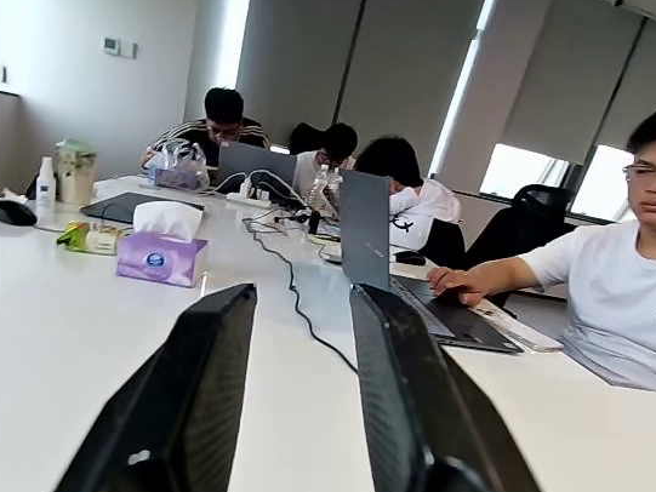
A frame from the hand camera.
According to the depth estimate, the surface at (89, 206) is 92.1 cm from the camera.
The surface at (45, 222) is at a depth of 74.9 cm.
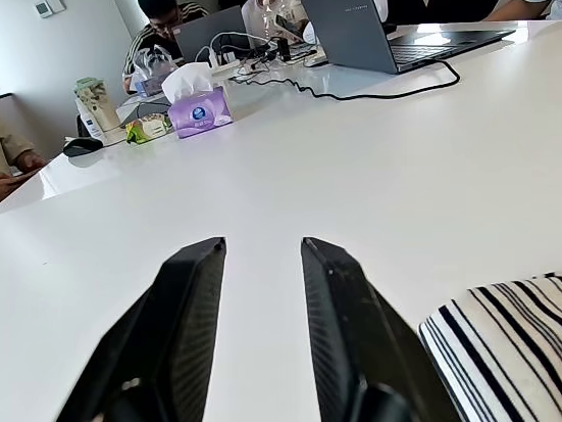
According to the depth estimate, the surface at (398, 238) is 22.7 cm from the camera.
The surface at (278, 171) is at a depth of 39.6 cm.
